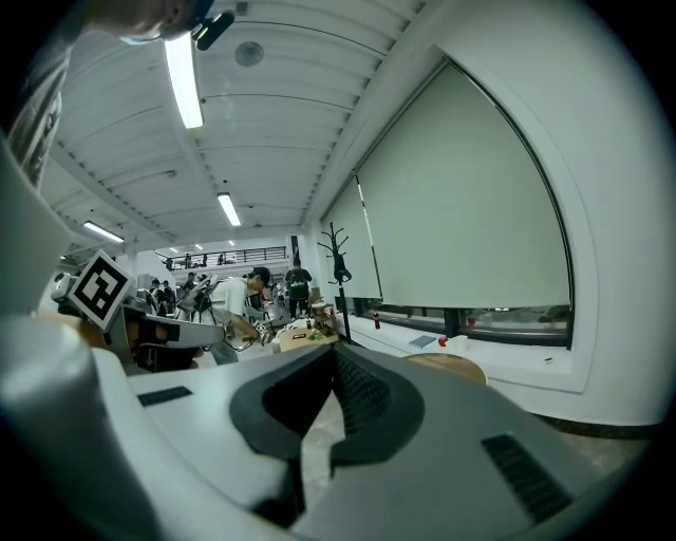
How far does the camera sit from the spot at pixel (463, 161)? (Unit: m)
About 0.83 m.
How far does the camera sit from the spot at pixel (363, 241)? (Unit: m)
About 2.14 m.
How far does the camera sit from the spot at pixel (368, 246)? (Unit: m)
About 2.06 m.
